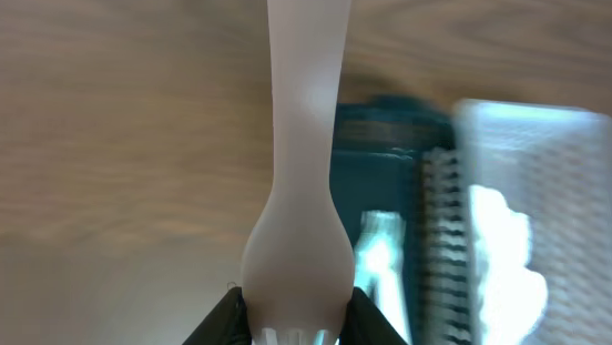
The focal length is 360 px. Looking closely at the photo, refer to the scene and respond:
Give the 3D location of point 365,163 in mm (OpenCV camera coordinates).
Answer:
(58, -9, 361)

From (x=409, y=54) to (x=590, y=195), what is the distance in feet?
0.863

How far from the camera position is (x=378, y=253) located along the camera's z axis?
1.141 ft

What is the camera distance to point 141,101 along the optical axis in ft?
1.118

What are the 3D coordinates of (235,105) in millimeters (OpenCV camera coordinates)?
(-71, -66, 358)

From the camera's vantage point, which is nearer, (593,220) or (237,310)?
(237,310)

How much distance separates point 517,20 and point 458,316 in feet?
1.179

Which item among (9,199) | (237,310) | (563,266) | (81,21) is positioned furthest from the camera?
(563,266)

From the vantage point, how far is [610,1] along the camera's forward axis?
0.483m

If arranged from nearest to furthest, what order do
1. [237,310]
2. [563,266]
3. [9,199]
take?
[237,310], [9,199], [563,266]

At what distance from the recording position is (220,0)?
0.376 metres

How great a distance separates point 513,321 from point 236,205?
30.3cm

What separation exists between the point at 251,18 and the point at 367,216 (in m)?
0.239

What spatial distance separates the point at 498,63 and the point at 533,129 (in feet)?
0.354

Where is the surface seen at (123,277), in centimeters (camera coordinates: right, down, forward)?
(-16.1, 9.3, 30.8)

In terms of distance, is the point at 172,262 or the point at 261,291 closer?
the point at 261,291

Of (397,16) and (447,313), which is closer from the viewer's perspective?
(447,313)

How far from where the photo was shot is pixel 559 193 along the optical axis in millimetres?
413

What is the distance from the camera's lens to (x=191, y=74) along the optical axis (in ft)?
1.166

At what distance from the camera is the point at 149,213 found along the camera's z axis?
1.060ft

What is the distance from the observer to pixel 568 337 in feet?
1.251

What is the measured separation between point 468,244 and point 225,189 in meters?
0.222

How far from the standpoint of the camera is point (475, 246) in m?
0.306
